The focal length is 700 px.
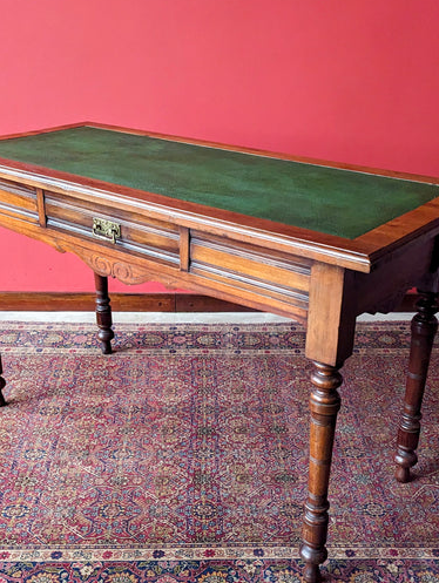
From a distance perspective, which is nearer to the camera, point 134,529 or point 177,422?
point 134,529

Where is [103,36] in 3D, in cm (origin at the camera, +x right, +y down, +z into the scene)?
(-53, -117, 324)

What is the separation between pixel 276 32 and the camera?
3235 millimetres

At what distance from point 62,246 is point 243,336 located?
1337mm

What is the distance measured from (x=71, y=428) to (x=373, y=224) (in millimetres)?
1466

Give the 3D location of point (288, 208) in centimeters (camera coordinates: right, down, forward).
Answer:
(18, -21, 180)

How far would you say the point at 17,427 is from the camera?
8.50 ft

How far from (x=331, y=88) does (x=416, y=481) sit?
1.87m

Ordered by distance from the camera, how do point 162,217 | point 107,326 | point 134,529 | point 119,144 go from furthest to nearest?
point 107,326, point 119,144, point 134,529, point 162,217

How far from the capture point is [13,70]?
327 centimetres

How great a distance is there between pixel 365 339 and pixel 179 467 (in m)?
1.32

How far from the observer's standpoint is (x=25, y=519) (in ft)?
6.96

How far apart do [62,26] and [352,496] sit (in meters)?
2.41

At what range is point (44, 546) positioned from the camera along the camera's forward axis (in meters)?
2.02

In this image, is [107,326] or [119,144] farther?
[107,326]

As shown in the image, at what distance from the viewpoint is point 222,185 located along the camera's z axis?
6.54 feet

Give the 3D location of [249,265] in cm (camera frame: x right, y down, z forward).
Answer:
(7, -6, 169)

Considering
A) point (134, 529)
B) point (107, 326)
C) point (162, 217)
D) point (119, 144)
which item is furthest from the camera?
point (107, 326)

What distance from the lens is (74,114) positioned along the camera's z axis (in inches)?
132

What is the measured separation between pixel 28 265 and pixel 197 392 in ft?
4.17

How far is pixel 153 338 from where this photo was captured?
3311 millimetres

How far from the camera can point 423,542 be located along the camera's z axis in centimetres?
205

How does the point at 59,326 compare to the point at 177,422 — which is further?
the point at 59,326
